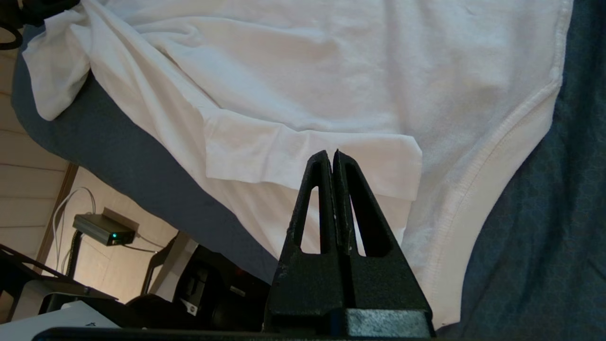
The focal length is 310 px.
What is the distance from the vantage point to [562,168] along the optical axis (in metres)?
0.209

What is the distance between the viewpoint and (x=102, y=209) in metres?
1.360

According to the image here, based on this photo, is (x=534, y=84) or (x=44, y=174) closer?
(x=534, y=84)

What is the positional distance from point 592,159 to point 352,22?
0.698ft

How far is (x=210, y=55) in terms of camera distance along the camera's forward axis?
0.336 meters

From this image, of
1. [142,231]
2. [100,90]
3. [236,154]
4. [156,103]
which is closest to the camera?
[236,154]

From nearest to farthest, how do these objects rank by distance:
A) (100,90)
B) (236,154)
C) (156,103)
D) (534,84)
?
(534,84) → (236,154) → (156,103) → (100,90)

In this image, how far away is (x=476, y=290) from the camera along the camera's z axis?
225 mm

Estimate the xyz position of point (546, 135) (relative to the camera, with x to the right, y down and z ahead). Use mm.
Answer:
(172, -26, 215)

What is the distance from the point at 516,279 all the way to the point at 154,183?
39.6 cm

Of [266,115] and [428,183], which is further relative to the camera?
[266,115]

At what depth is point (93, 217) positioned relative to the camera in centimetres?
129.7

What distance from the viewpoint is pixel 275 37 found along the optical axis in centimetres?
31.1

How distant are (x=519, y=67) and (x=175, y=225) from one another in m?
0.402

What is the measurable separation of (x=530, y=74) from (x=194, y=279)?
0.815m

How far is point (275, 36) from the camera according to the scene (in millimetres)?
311

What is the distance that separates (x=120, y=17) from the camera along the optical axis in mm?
403

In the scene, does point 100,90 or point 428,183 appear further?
point 100,90

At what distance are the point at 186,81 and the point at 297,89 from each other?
0.436 ft

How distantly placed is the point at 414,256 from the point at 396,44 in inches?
7.03

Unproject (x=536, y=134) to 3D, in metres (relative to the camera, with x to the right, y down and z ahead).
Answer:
(0.163, -0.026, 0.212)

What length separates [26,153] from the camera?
52.11 inches

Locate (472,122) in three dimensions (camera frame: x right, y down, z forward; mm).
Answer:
(126, -37, 227)
